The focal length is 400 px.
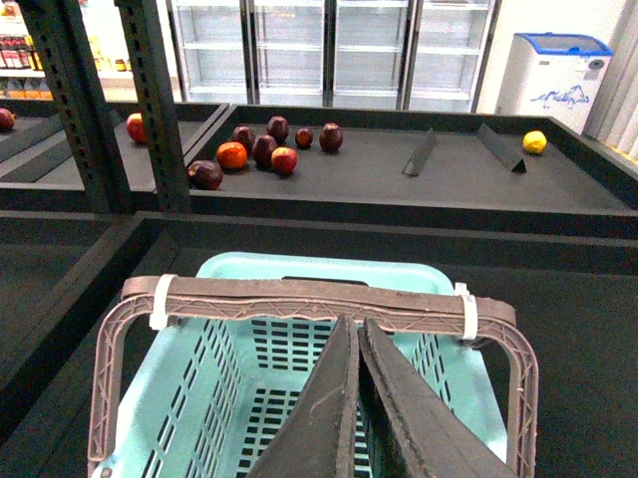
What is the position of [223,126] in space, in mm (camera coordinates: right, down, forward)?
(-319, -391, 1335)

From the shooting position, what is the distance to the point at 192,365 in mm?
399

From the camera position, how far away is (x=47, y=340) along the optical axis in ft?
1.78

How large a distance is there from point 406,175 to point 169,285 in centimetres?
98.2

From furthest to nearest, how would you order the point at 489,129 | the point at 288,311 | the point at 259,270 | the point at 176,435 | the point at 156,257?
the point at 489,129, the point at 156,257, the point at 259,270, the point at 176,435, the point at 288,311

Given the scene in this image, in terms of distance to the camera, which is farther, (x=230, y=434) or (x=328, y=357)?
(x=230, y=434)

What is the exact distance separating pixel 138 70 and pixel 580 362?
0.84 meters

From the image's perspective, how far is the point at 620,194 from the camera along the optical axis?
1.05 metres

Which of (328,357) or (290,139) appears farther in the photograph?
(290,139)

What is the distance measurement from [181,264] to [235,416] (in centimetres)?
36.6

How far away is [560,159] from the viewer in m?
1.28

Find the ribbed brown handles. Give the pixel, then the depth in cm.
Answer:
(319,296), 25.5 cm

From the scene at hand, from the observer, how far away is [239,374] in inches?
21.25

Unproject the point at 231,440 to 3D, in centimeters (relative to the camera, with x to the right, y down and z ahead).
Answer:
(-10.6, 24.1, 48.2)

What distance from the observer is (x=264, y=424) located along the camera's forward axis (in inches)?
19.72

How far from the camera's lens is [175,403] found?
364mm

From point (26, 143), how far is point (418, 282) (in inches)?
58.48

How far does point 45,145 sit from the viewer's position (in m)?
1.38
